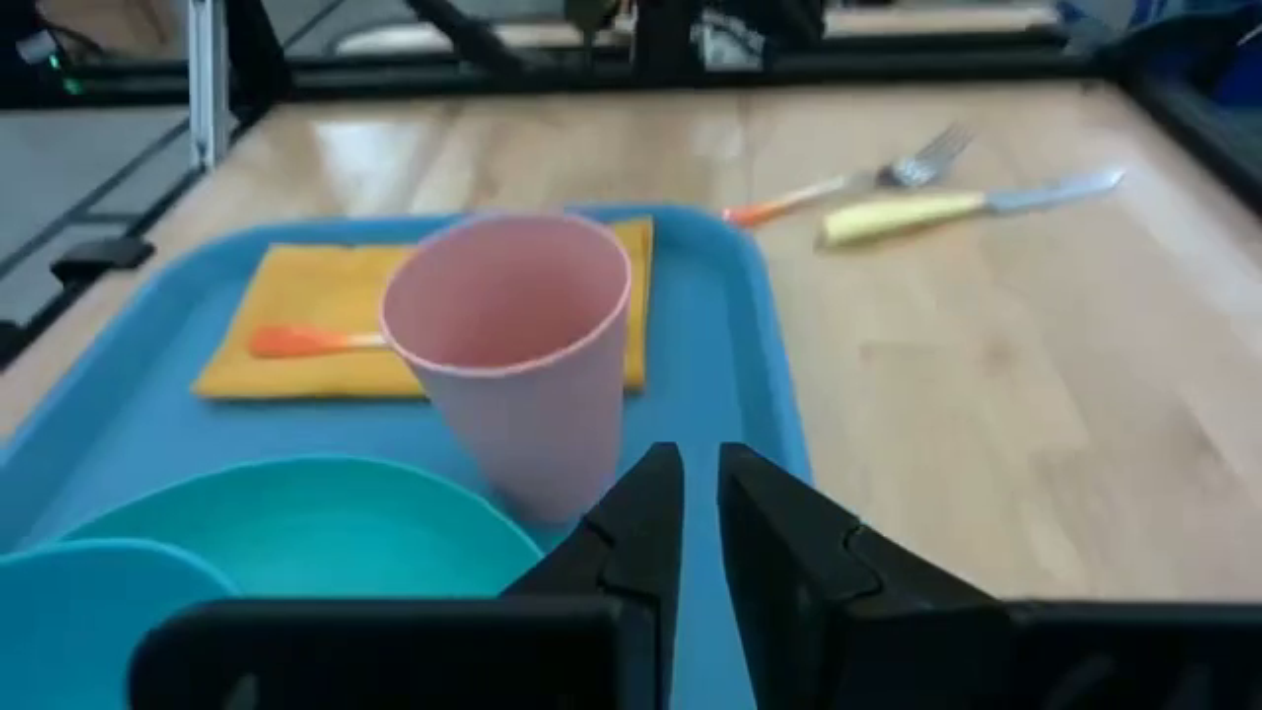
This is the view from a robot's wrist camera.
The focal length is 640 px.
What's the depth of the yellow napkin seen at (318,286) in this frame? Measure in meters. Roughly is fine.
0.37 meters
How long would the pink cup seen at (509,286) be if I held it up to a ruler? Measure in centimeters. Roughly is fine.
10 centimeters
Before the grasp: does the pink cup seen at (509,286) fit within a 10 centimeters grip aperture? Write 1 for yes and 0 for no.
1
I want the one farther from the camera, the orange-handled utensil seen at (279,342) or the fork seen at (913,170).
The fork
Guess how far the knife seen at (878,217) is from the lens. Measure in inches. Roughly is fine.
16 inches
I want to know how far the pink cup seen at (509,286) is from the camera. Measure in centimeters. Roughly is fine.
25 centimeters
